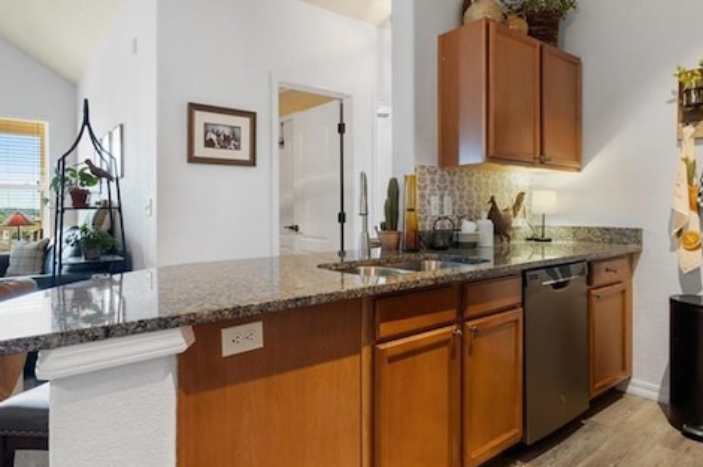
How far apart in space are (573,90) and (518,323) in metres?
1.91

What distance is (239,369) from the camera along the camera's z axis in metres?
1.25

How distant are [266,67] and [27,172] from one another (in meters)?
4.27

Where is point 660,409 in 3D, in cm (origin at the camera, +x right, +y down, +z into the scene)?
(180, 103, 284)

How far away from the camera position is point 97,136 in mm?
4891

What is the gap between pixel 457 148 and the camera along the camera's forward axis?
8.93ft

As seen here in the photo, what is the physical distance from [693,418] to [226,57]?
3507mm

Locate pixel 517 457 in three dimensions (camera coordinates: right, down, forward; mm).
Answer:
(778, 1060, 2263)

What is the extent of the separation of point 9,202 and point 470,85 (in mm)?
5830

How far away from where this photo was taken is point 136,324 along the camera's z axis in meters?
0.98

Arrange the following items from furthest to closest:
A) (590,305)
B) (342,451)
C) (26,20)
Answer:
(26,20)
(590,305)
(342,451)

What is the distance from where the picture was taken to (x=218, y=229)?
3.18m

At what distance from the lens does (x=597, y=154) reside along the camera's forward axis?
322cm

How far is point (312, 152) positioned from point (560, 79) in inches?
81.0

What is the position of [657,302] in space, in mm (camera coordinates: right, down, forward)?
(1891, 421, 2988)

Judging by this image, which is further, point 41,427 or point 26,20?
point 26,20

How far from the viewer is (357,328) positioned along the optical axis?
1.52 meters

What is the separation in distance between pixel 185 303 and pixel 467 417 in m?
1.28

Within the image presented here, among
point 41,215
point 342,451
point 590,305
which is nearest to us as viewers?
point 342,451

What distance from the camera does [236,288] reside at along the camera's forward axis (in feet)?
4.50

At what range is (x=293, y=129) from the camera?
171 inches

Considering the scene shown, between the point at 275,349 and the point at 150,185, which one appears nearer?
the point at 275,349

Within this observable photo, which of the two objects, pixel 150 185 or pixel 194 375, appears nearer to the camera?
pixel 194 375
